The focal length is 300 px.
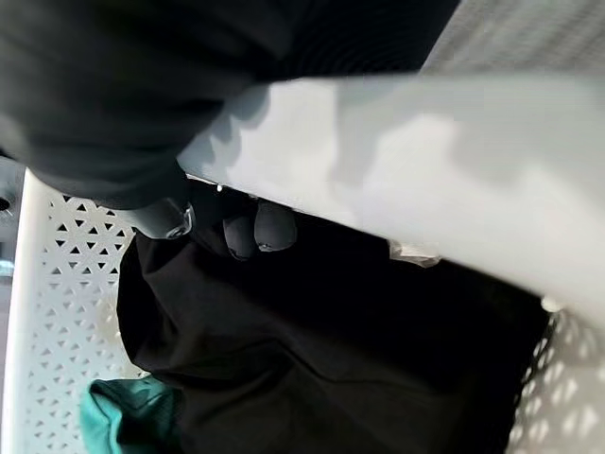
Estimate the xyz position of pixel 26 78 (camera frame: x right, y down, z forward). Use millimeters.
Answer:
(-39, -24, 44)

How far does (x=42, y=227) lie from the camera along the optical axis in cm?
16.4

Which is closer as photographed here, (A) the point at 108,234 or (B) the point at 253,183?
(B) the point at 253,183

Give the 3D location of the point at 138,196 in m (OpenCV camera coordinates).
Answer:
(-0.040, -0.012, 0.080)

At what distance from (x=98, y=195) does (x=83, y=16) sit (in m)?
0.045

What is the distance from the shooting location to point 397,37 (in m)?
0.061

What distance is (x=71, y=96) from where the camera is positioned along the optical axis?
47 millimetres

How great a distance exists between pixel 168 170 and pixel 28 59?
3.7 cm

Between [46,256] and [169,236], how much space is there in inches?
4.50

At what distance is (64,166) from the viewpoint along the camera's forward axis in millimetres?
61

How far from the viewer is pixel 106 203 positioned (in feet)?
0.265

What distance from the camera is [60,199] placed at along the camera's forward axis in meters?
0.163

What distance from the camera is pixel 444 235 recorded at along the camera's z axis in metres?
0.052

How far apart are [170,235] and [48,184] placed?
4.0 cm

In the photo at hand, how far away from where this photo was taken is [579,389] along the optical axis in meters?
0.055

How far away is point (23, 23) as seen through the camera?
0.038 m

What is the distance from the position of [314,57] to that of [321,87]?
0.046ft

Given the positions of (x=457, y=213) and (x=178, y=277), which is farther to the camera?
(x=178, y=277)

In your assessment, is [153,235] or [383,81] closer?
[383,81]

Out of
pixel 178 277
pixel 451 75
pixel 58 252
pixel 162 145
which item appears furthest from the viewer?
pixel 58 252

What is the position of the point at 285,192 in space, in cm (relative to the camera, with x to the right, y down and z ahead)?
(-0.1, -1.1, 6.9)

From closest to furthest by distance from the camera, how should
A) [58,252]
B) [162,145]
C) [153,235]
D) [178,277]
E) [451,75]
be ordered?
[451,75], [162,145], [153,235], [178,277], [58,252]

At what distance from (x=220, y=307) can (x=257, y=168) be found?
0.079m
